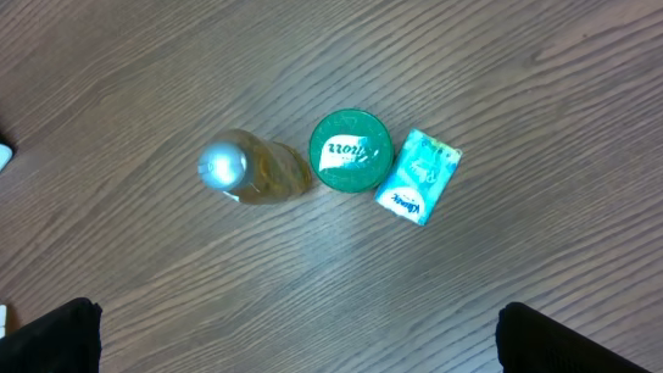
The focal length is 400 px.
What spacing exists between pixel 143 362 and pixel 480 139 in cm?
41.7

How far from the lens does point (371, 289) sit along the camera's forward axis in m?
0.387

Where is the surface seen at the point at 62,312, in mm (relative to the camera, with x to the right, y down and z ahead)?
(-56, 26, 80)

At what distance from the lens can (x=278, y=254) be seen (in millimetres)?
398

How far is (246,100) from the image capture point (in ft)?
1.311

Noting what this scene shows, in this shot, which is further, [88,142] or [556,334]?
[88,142]

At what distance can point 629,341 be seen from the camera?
1.179 feet

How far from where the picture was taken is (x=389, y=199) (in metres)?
0.358

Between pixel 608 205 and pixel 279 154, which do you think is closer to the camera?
pixel 279 154

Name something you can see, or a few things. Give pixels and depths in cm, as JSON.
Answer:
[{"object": "bottle", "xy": [252, 171], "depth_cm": 24.0}]

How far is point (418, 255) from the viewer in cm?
38.1

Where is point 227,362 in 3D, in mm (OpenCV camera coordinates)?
(-108, 182, 407)

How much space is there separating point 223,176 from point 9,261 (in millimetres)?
387

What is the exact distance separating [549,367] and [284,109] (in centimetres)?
34.6

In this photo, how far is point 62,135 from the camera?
0.427m

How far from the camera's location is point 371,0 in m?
0.382

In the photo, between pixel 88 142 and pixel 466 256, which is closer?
pixel 466 256

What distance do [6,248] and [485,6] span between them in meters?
0.579
